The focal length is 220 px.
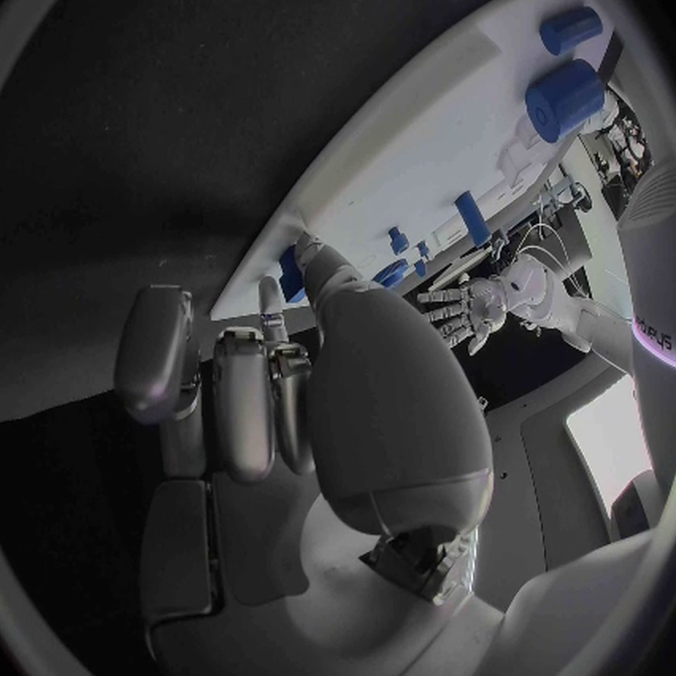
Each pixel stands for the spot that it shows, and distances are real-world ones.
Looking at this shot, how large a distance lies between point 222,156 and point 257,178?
0.065ft

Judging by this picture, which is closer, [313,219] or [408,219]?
[313,219]

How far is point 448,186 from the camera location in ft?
0.399

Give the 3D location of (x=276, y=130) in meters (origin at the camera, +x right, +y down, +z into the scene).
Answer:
(-0.022, -0.063, 0.064)

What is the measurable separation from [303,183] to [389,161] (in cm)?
4.0

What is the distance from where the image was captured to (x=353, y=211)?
3.93 inches

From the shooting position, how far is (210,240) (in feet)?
0.308

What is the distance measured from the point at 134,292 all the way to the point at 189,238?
4.6 cm

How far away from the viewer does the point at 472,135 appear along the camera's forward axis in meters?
0.081

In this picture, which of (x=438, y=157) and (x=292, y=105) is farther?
(x=438, y=157)

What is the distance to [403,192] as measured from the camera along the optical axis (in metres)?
0.106

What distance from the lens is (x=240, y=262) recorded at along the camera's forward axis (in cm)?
12.4

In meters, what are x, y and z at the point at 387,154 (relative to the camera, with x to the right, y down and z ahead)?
(0.021, -0.059, 0.073)

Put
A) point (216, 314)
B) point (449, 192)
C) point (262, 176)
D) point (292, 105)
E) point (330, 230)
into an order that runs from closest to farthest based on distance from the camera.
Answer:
point (292, 105) < point (262, 176) < point (330, 230) < point (449, 192) < point (216, 314)

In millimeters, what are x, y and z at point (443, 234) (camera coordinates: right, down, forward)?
(140, -106, 248)

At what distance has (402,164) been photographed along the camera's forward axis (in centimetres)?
8.2

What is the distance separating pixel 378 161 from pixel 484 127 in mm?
73

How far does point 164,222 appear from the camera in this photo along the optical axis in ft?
0.223

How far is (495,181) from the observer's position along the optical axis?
186mm

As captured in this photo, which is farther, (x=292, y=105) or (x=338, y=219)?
(x=338, y=219)

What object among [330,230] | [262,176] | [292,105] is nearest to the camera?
[292,105]

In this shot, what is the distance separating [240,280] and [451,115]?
0.140 m
